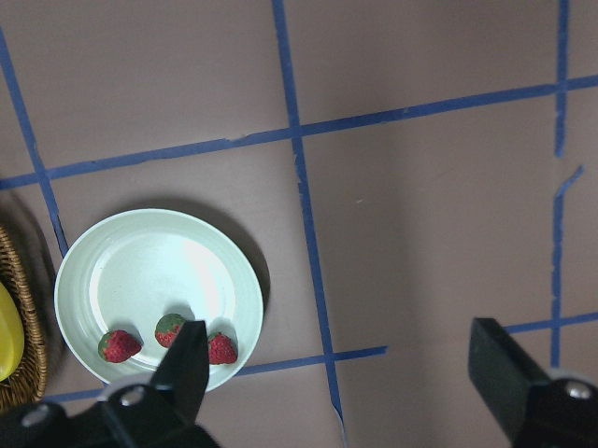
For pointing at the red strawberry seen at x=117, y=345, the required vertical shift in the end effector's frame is down.
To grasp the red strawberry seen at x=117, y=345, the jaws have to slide left.
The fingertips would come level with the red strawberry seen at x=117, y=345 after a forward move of 9.2 inches.
